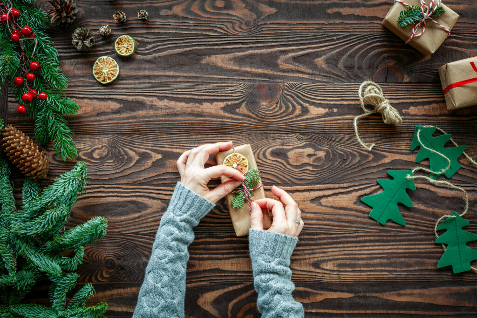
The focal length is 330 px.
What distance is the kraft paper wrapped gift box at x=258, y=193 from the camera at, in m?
around 0.683m
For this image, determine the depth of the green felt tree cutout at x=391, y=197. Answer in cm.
around 71.0cm
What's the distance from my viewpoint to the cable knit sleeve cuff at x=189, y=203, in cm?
around 63.2cm
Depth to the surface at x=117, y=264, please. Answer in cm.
around 70.5cm
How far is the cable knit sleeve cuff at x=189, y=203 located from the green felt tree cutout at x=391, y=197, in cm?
around 43.3cm
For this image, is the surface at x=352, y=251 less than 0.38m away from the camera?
no
